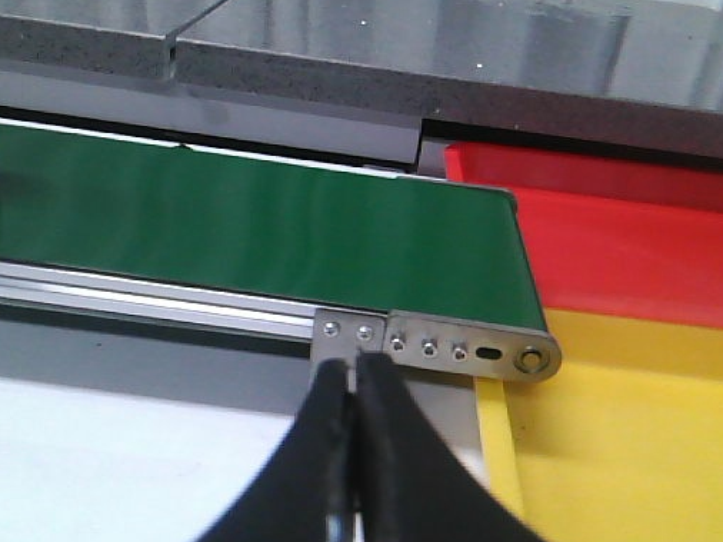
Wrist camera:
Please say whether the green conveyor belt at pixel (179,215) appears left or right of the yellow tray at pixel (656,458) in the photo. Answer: Left
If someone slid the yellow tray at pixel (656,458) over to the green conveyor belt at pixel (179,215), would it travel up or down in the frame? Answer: Up
